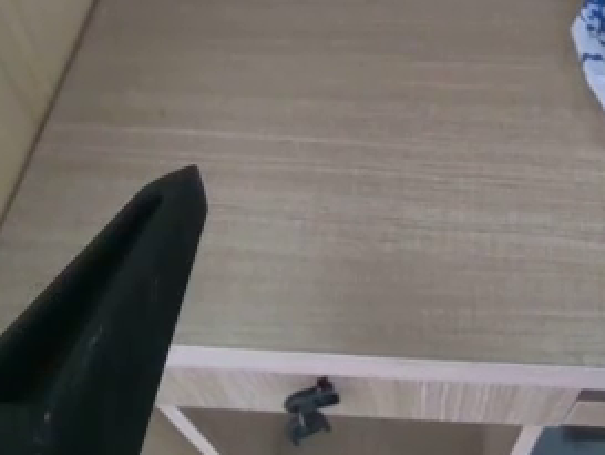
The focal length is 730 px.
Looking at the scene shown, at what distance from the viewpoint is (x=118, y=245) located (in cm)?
10.7

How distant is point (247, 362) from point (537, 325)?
145 mm

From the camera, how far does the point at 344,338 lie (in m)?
0.36

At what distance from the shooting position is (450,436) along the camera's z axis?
0.89 m

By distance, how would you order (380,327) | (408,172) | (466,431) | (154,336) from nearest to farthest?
(154,336) < (380,327) < (408,172) < (466,431)

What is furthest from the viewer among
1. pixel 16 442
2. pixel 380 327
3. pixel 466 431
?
pixel 466 431

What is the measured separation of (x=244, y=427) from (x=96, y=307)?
0.72 m

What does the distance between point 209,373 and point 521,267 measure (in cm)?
18.3

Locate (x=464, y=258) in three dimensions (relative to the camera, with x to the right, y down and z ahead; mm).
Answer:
(86, 17, 374)

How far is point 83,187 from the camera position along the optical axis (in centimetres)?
42.7

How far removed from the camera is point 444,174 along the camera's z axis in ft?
1.32

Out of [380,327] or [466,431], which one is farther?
[466,431]

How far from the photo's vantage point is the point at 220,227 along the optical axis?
1.319 ft

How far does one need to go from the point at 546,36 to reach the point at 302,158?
17.9 cm

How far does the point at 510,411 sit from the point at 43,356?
39.8 centimetres

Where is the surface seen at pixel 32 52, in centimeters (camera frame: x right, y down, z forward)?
(-15.0, -9.9, 44.1)

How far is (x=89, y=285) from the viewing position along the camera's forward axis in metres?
0.10

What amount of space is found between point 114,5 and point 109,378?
0.45 meters

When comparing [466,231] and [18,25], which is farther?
[18,25]

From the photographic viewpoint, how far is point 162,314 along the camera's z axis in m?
0.11

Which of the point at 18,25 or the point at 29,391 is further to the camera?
the point at 18,25

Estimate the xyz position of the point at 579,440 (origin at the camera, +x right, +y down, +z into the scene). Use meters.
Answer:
(0.395, 0.305, 0.989)

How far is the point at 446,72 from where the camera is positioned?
442 mm
